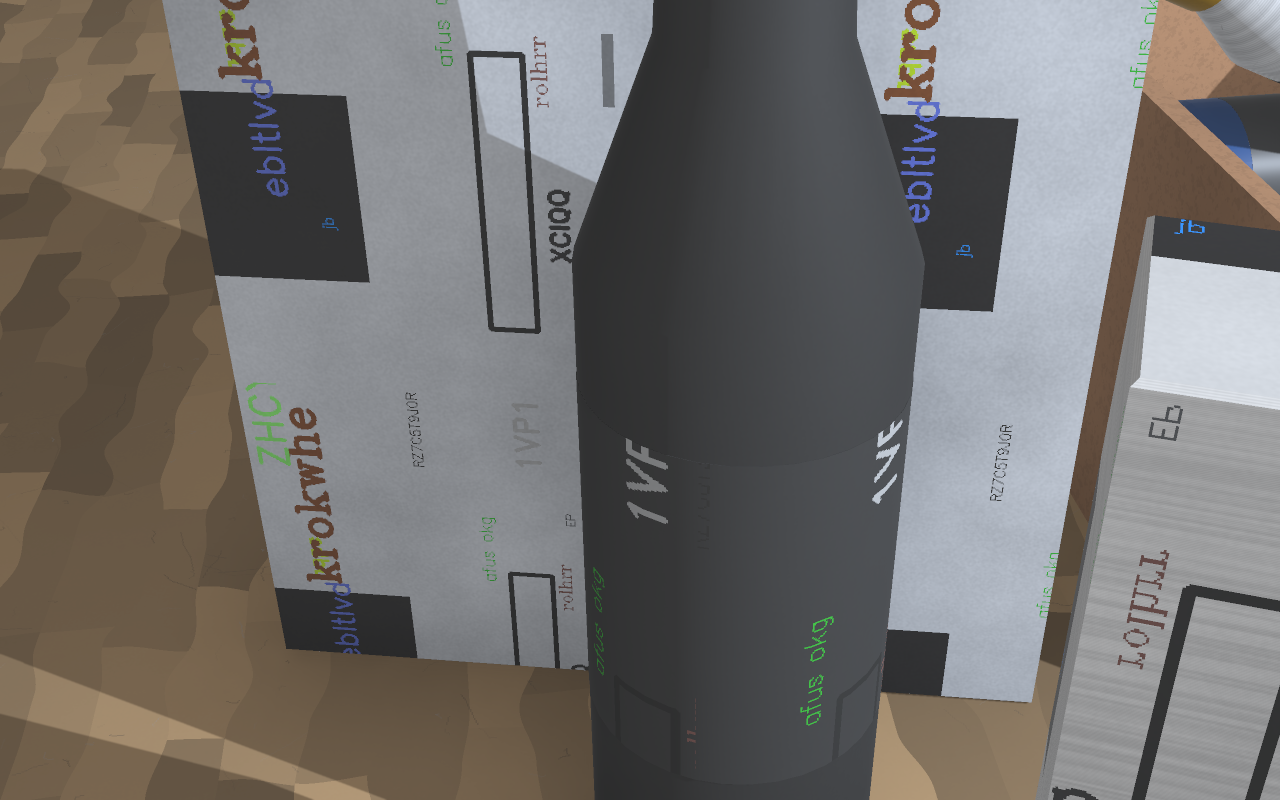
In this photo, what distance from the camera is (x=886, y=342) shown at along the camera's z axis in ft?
0.810

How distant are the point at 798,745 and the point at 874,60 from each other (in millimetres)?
128

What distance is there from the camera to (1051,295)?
302 millimetres

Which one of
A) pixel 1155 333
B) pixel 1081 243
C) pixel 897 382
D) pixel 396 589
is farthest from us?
pixel 396 589

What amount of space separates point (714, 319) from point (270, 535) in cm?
16.4

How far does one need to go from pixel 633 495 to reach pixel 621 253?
0.144ft

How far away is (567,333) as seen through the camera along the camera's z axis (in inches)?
12.58

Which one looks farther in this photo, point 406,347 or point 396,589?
point 396,589

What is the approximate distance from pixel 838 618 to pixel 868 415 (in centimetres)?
4.3

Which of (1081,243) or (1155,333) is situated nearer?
(1155,333)

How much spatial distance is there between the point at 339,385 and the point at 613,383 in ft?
0.332

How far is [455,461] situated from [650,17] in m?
0.113

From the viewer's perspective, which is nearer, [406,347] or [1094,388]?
[406,347]

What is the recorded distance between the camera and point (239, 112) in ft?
0.984

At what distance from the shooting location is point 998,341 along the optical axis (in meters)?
0.309

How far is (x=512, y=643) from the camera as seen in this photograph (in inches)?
14.60

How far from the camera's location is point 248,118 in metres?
0.300

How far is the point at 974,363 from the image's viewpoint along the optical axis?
0.312 metres

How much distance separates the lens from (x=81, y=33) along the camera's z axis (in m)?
0.744

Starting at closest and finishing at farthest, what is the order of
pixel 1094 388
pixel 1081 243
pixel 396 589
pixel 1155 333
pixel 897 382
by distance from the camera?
pixel 1155 333 → pixel 897 382 → pixel 1081 243 → pixel 396 589 → pixel 1094 388

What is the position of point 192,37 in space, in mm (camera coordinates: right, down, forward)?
(-85, -69, 292)

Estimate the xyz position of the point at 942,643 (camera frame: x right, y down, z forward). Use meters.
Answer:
(0.070, 0.057, 0.355)

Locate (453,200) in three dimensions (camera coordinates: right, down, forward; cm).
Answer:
(-3.7, -4.0, 30.5)
